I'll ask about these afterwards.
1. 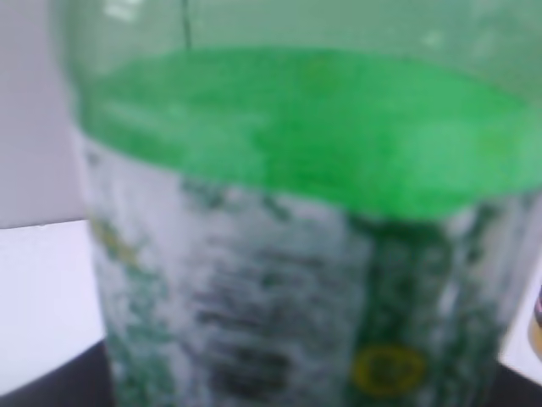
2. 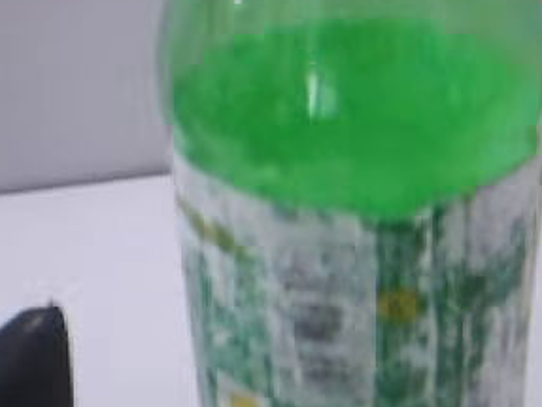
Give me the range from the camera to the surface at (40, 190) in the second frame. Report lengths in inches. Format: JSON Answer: {"result_in": 17.4}
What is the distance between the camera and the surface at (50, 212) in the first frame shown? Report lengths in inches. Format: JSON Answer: {"result_in": 12.7}
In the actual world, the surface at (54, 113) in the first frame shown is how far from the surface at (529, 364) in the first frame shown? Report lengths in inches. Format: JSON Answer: {"result_in": 12.6}
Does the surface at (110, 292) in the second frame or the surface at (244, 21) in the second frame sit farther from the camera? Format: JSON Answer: {"result": "surface at (110, 292) in the second frame"}
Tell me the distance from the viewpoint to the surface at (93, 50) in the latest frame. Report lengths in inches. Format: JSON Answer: {"result_in": 16.0}
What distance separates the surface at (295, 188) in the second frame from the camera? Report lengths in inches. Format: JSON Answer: {"result_in": 4.3}
